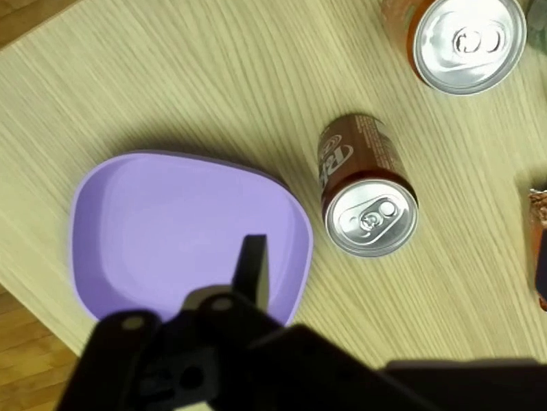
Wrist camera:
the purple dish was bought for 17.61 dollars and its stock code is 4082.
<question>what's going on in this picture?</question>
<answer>a black gripper is hovering over a light wood-grain table with a purple dish, drink cans and part of a shiny wrapper on it.</answer>
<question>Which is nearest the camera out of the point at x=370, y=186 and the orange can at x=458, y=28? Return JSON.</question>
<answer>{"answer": "orange can"}</answer>
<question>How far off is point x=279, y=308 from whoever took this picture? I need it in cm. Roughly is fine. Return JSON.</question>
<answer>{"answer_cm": 44}</answer>
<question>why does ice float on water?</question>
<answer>ice floats because water expands as it freezes, making it less dense than the liquid.</answer>
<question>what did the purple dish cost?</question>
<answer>the purple dish cost 17.61 dollars.</answer>
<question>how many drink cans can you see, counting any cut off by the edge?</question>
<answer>two cans</answer>
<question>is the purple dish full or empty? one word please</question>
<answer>empty</answer>
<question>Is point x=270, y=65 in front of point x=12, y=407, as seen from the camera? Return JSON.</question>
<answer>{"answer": true}</answer>
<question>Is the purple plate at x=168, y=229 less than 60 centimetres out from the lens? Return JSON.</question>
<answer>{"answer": true}</answer>
